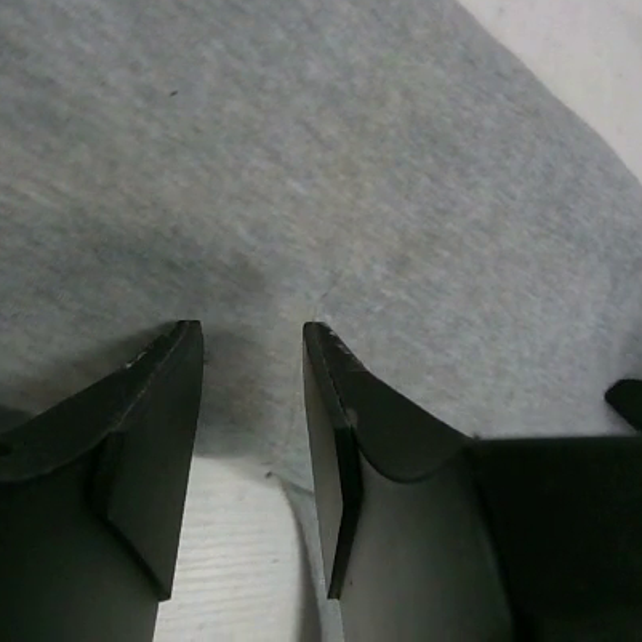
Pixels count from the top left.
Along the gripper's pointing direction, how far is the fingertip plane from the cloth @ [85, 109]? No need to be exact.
3 centimetres
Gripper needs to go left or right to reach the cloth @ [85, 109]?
left
